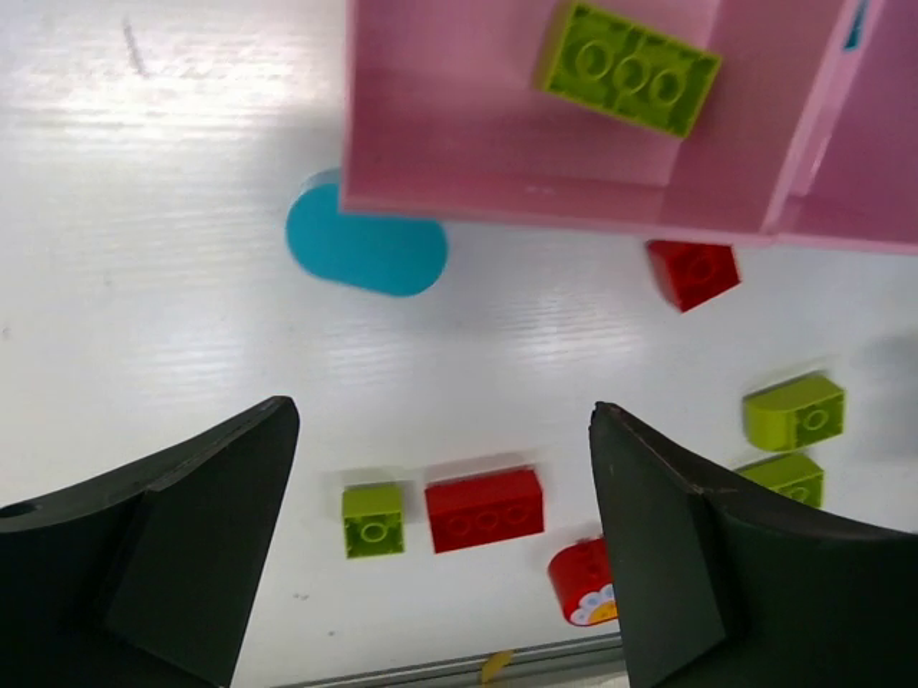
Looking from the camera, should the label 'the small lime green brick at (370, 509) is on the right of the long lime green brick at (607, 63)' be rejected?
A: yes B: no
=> A
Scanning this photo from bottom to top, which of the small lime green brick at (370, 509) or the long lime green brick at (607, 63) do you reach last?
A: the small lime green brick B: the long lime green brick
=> B
